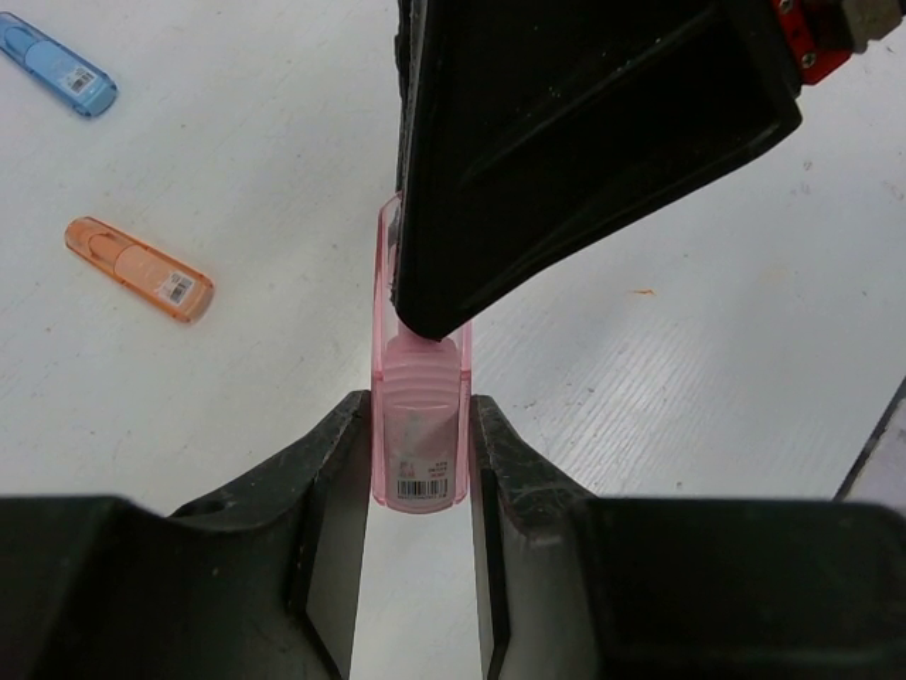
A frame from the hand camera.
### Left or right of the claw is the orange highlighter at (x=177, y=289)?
left

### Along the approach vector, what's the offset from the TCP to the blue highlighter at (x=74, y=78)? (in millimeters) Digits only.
227

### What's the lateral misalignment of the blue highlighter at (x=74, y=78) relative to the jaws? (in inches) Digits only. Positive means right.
-8.0

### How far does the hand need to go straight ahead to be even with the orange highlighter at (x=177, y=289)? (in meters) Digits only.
0.120

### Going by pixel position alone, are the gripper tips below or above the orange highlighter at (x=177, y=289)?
below

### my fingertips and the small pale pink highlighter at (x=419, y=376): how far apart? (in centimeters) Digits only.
1.5

